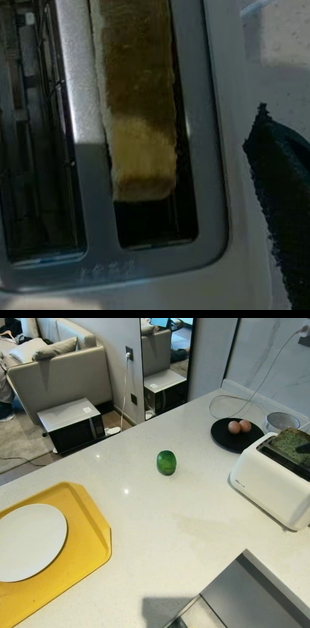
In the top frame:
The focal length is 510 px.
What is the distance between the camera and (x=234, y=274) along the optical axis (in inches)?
8.00

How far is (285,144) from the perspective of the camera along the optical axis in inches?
4.76

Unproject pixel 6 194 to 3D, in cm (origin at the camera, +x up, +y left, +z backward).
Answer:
(-1.5, 5.4, -18.4)

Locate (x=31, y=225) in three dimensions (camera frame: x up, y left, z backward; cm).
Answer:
(-2.6, 4.5, -18.8)

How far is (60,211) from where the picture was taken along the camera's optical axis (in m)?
0.190

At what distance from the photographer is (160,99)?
0.431 ft

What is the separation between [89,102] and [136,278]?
0.220 feet

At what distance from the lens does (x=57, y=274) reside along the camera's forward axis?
0.614 ft

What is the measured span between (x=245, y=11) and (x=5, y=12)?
0.227m

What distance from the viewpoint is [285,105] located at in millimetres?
389

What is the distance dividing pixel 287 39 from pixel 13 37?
0.248 meters

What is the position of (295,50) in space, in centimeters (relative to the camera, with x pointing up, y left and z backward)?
(7.2, -9.3, -38.8)

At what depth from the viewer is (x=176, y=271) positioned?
0.199 meters

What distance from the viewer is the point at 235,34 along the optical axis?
20.0cm

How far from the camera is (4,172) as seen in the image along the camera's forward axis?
0.184 m

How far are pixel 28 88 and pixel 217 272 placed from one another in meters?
0.097

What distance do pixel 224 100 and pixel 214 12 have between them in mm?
32
